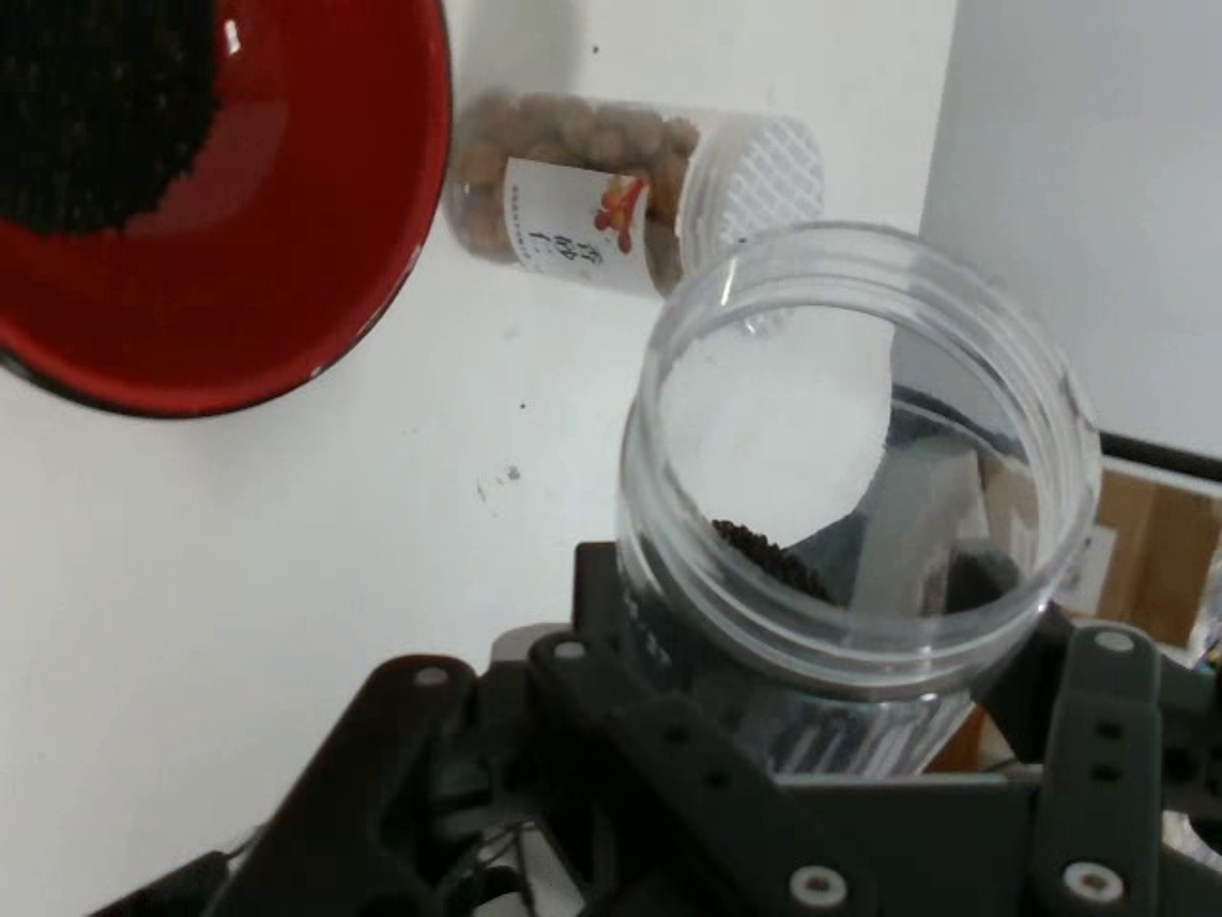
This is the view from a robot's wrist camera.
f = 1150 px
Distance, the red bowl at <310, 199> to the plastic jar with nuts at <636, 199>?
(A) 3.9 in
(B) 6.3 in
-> A
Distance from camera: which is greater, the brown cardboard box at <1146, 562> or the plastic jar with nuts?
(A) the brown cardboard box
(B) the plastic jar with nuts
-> A
